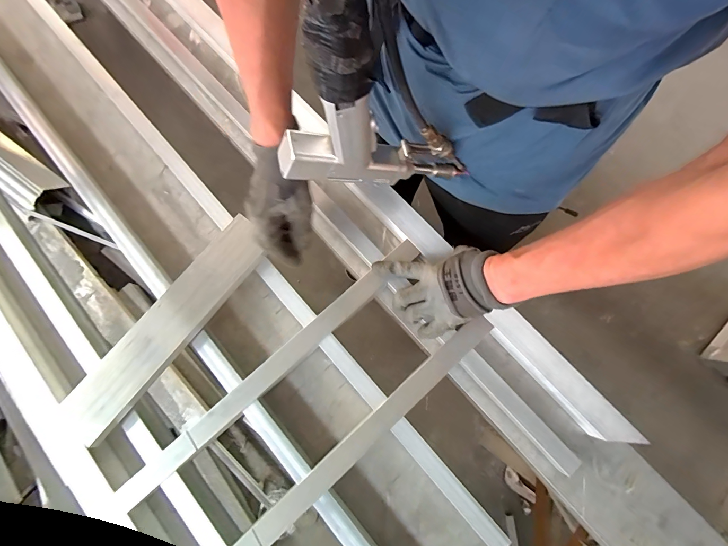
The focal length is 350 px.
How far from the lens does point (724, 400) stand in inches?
45.80

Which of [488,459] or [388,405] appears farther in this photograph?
[488,459]

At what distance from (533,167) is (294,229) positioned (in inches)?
11.81

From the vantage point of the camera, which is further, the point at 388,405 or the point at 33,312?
the point at 33,312

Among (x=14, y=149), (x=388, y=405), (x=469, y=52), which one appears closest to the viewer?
(x=469, y=52)

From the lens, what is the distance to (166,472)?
455 millimetres

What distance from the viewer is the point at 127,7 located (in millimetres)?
695

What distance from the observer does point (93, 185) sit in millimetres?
596

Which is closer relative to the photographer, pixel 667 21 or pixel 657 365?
pixel 667 21

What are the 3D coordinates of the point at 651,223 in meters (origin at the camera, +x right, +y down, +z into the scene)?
(0.218, -0.037, 0.264)

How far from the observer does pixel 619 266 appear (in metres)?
0.29

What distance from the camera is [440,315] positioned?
0.48m

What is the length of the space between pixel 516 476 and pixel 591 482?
2.150ft

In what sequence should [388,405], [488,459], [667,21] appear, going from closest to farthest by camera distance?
1. [667,21]
2. [388,405]
3. [488,459]

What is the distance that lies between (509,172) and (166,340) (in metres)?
0.50

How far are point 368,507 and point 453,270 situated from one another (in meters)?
0.34

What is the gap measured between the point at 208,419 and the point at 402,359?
2.688 feet

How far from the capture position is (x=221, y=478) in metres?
1.07

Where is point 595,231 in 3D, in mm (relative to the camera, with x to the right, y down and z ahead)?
(208, -37, 313)

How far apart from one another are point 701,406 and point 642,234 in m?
1.39

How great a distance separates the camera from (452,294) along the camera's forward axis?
0.46 m

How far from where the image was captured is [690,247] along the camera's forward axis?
252 mm

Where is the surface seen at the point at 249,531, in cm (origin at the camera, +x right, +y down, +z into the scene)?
(-14.4, 32.6, 43.8)
